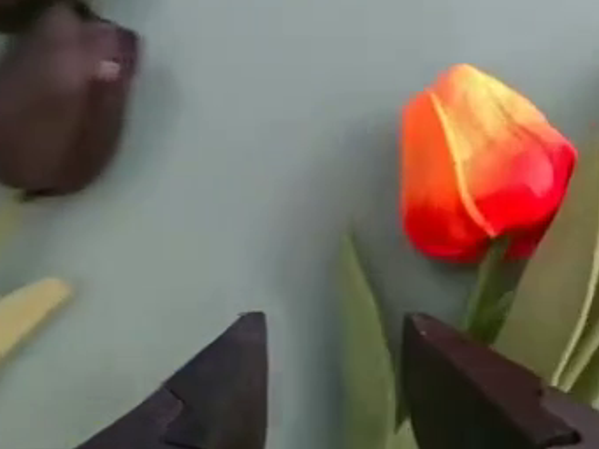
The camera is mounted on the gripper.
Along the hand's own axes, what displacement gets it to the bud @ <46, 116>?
6.4 cm to the left, 3.7 cm up, 2.8 cm forward
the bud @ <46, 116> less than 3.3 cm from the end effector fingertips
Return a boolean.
False
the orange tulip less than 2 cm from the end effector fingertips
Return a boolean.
False
